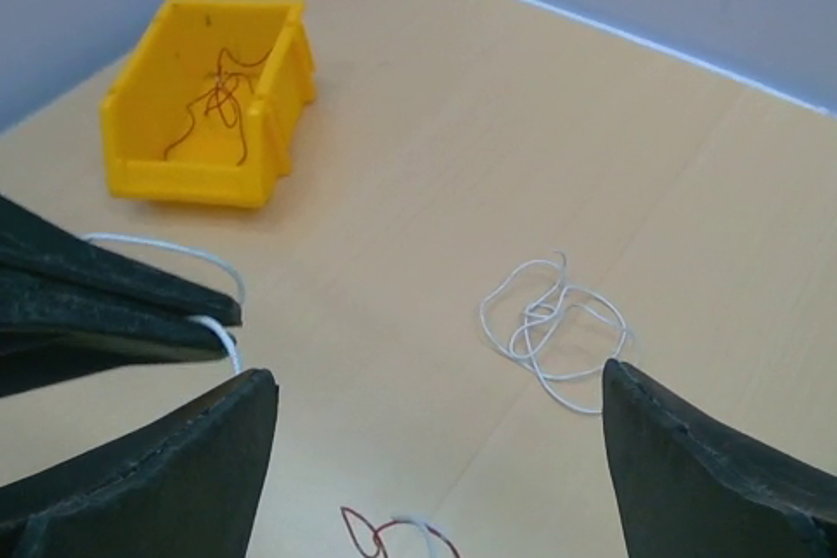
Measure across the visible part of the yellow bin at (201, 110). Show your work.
True size ≈ 15.0 cm
Opposite edges: (105, 98), (304, 104)
Size in pixels = √((304 - 105)² + (104 - 98)²) = 199 px
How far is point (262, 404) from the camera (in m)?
0.139
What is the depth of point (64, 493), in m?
0.080
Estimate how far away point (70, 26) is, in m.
0.642
